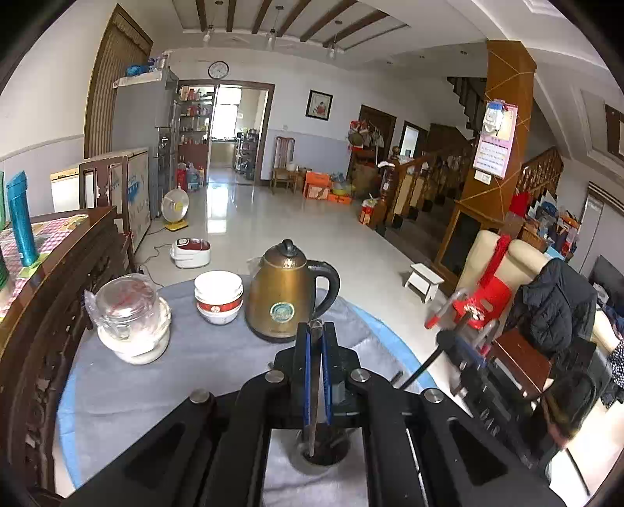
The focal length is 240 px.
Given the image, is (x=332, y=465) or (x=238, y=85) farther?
(x=238, y=85)

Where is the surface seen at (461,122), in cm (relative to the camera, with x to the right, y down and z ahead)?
(331.0, -319.8, 377.4)

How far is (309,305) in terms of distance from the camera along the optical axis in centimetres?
55.9

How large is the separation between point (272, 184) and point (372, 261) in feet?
9.186

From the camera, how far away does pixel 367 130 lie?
4.404m

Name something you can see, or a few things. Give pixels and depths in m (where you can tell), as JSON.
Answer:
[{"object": "brass kettle", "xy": [287, 293], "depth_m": 0.504}, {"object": "thin metal chopstick", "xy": [314, 390]}, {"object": "grey cloth", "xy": [195, 371], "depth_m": 0.436}, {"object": "white bowl", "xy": [144, 349], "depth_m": 0.360}, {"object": "dark round utensil holder", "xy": [322, 458], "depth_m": 0.262}]

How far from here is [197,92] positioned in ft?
10.106

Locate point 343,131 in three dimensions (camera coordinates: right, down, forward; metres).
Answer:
(0.657, -2.788, 4.308)

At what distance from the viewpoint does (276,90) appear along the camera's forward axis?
3.492m

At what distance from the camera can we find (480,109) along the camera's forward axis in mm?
3141

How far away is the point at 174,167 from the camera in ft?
9.965

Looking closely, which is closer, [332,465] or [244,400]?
[244,400]

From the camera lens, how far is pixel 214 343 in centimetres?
51.3

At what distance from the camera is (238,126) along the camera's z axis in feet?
12.712

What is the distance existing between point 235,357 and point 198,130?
14.563ft

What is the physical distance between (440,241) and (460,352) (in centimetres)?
279.9

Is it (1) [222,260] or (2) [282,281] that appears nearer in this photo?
(2) [282,281]

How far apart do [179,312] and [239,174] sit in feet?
14.769
